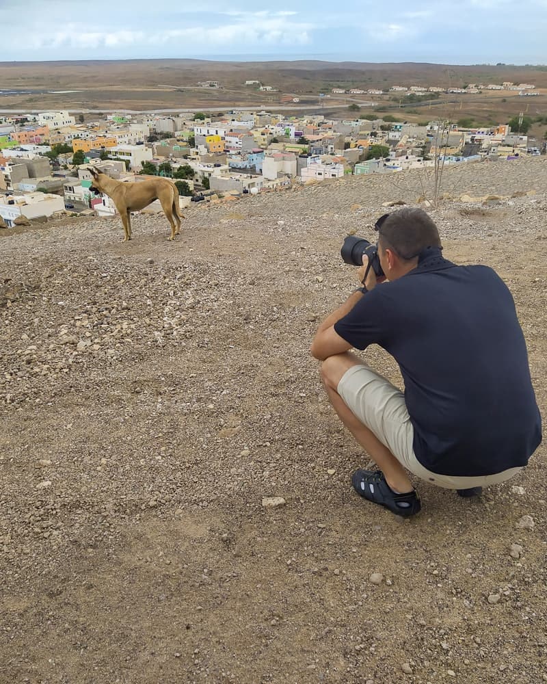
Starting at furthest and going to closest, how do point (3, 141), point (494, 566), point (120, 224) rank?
point (3, 141), point (120, 224), point (494, 566)

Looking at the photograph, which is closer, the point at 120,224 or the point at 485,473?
the point at 485,473

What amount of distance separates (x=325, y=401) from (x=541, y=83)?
88.0 m

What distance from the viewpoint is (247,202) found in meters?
9.18

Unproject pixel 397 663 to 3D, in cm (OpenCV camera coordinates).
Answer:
(36, 94, 156)

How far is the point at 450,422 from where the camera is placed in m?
1.70

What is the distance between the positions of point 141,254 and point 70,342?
7.10 ft

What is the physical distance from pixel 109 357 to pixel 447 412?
8.02ft

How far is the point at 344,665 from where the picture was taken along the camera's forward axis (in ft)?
5.14

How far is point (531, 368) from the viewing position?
10.4 feet

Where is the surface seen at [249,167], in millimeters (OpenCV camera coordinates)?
(-1615, -11912, 36594)

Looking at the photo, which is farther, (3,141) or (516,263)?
(3,141)

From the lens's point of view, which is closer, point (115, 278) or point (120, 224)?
point (115, 278)

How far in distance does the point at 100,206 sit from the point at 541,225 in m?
16.1

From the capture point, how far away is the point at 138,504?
225 centimetres

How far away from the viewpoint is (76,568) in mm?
1945

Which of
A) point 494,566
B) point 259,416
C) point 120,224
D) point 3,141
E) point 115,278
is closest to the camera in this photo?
point 494,566

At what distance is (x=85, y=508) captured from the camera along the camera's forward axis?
223 centimetres

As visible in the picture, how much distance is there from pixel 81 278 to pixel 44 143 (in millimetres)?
53455

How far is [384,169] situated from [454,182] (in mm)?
18537

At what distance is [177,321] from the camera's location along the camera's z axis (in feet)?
13.1

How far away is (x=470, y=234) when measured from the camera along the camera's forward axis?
5.97m

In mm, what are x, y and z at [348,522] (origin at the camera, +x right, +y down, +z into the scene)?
(292, 705, 2084)
